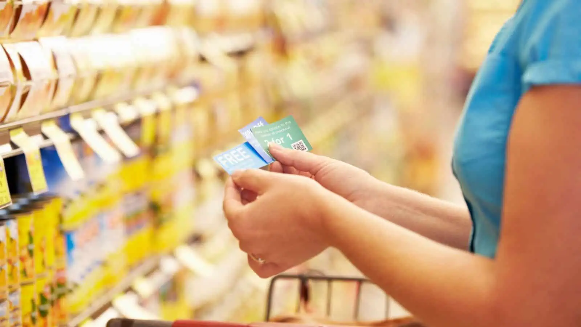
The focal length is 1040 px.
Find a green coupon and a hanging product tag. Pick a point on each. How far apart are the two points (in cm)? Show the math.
Green coupon: at (282, 135), depth ≈ 146.2 cm
Hanging product tag: at (31, 159), depth ≈ 158.2 cm
Offset across the image ≈ 38.4 cm
Depth offset = 158.2 − 146.2 = 12.0 cm
Straight-line distance = √(offset across the image² + depth offset²) = √(38.4² + 12.0²) = 40.2 cm
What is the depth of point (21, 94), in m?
1.588
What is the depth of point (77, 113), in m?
1.843
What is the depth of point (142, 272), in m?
2.259
